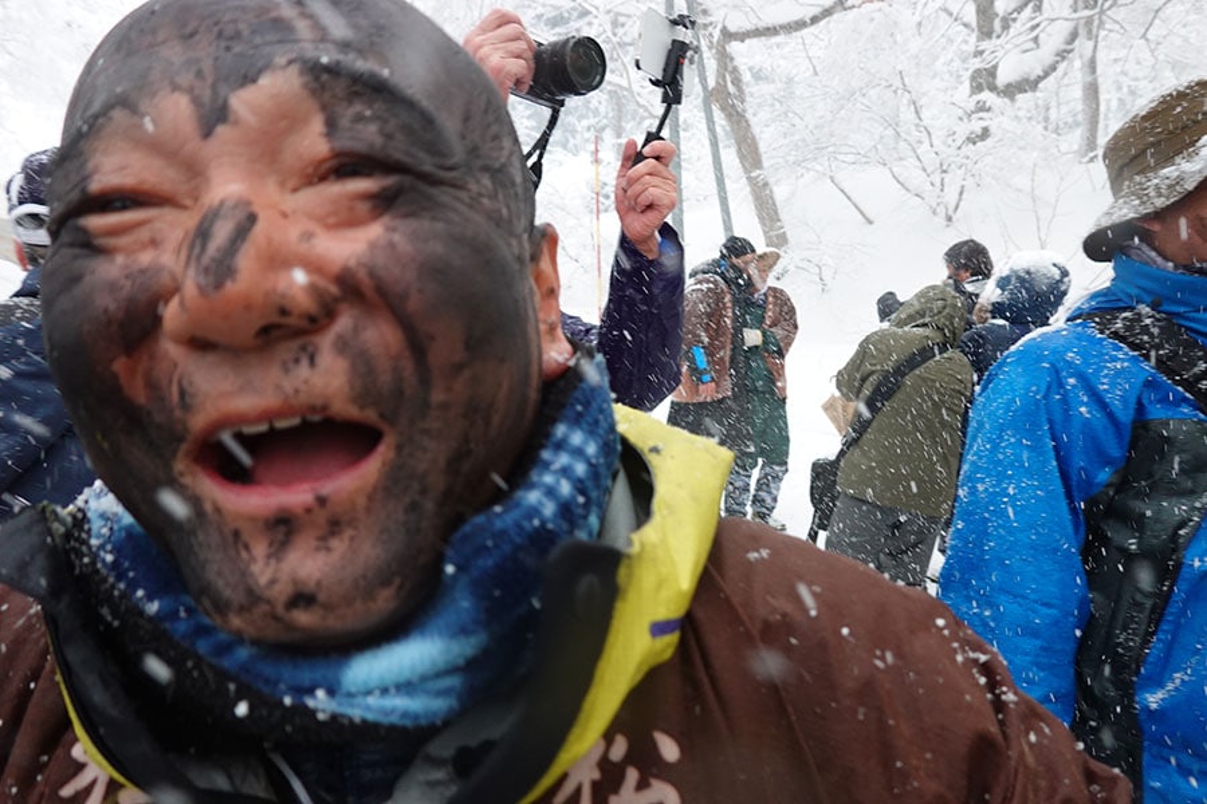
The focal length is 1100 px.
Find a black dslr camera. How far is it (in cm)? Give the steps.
Pixel: (561, 85)
Endpoints: (533, 185), (581, 36)
Size in pixels = sqrt((581 - 533)**2 + (185 - 36)**2) = 157 px
Actual size ~ 13.5 cm
Depth = focal length * actual size / size in pixels = 1100 * 13.5 / 157 = 94.6 cm
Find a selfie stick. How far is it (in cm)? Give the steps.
Pixel: (669, 78)
Endpoints: (641, 161), (688, 15)
Size in pixels = sqrt((688 - 641)**2 + (161 - 15)**2) = 153 px
Actual size ~ 15.4 cm
Depth = focal length * actual size / size in pixels = 1100 * 15.4 / 153 = 110.7 cm
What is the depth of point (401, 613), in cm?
53.6
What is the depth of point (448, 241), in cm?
55.2
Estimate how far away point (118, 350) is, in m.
0.54
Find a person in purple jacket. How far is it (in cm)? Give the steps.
Pixel: (639, 249)
Endpoints: (510, 12), (675, 386)
Size in pixels = sqrt((675 - 510)**2 + (386 - 12)**2) = 409 px
Actual size ~ 36.6 cm
Depth = focal length * actual size / size in pixels = 1100 * 36.6 / 409 = 98.4 cm
